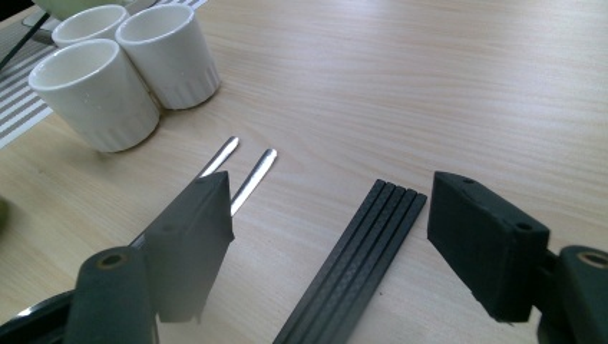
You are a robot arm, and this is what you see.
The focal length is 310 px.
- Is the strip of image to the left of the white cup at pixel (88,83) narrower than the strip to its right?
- Yes.
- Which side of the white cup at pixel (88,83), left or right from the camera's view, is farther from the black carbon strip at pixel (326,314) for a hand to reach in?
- Left.
